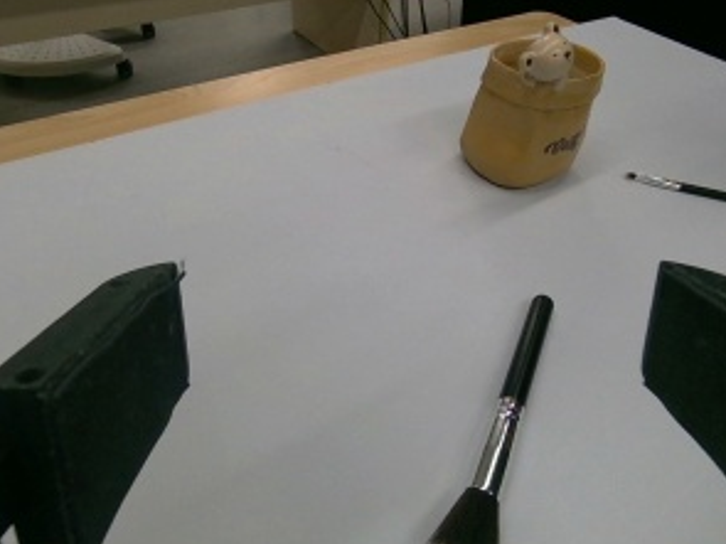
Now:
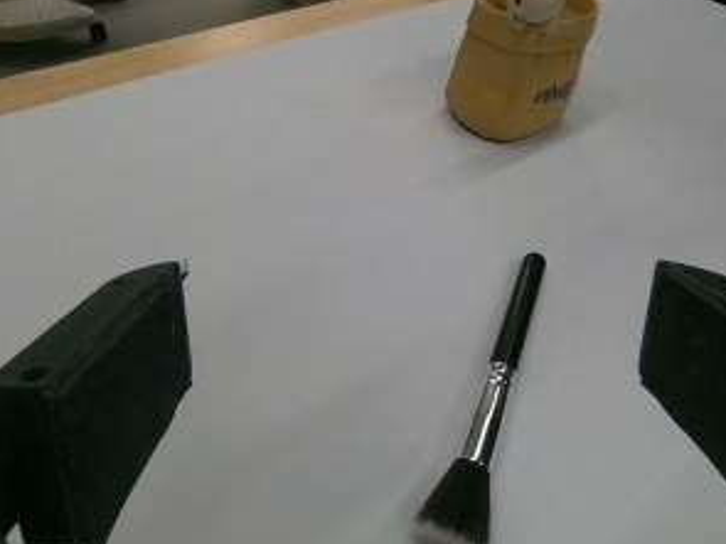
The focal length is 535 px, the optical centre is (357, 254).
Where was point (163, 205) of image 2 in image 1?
[195, 240]
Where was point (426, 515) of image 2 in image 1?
[439, 540]
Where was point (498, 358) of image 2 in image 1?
[507, 393]
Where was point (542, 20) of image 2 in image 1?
[552, 79]
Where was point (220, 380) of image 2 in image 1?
[246, 406]
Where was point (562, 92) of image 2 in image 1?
[570, 143]
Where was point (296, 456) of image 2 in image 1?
[316, 480]
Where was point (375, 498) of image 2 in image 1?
[390, 522]
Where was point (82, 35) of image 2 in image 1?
[109, 72]
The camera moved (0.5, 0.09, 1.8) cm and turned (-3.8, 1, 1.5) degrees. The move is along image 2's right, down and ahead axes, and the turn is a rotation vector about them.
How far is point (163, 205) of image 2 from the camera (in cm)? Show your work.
Match in image 1: (195, 240)
Lens distortion: small
Without the rotation = (195, 240) rotated by (3.8, -1, -1.5) degrees = (183, 209)
Disparity in x = 183 - 163 = 20 px
Pixels from centre = 183 - 357 = -174 px
Depth = (focal length * move right - pixels from centre * move ahead) / disparity = (535 * 0.5 - (-174) * 1.8) / 20 = (267.5 - (-313.2)) / 20 = 580.7 / 20 = 29.0 cm
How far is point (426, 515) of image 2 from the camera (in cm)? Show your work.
Match in image 1: (439, 540)
Lens distortion: small
Without the rotation = (439, 540) rotated by (3.8, -1, -1.5) degrees = (434, 493)
Disparity in y = 493 - 515 = -22 px
Pixels from centre = 493 - 254 = 239 px
Depth = (focal length * move down - pixels from centre * move ahead) / disparity = (535 * 0.09 - 239 * 1.8) / (-22) = (48.15 - 430.2) / (-22) = -382.05 / (-22) = 17.4 cm
